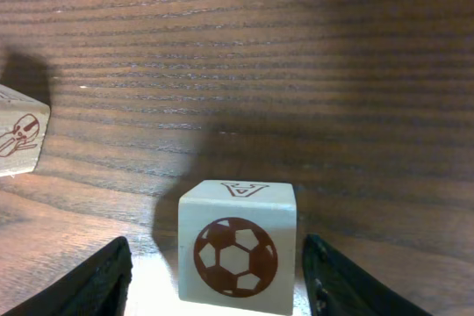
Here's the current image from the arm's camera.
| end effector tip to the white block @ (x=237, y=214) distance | 3.2 cm |
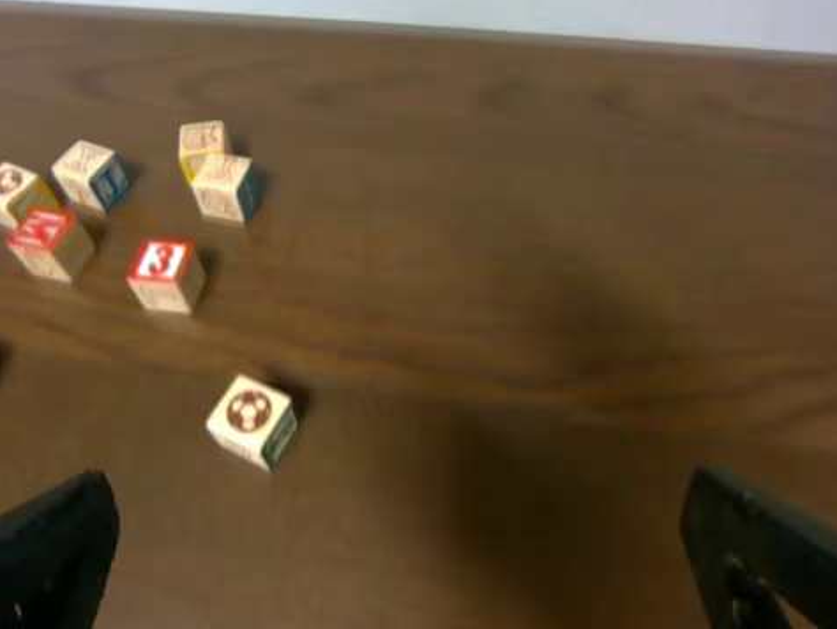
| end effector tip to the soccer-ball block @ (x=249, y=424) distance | 18.3 cm |
